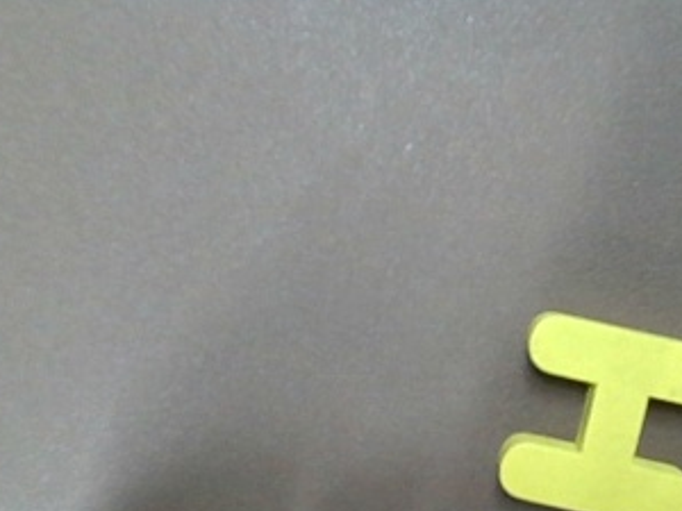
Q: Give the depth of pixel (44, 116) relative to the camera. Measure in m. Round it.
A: 0.15 meters
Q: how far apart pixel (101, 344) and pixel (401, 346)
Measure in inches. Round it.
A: 2 inches
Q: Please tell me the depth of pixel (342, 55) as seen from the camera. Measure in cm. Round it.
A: 14 centimeters
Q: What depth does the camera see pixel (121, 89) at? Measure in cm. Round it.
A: 15 centimeters
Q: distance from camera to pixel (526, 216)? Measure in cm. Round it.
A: 14 centimeters
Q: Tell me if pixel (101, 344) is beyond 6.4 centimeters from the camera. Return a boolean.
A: True
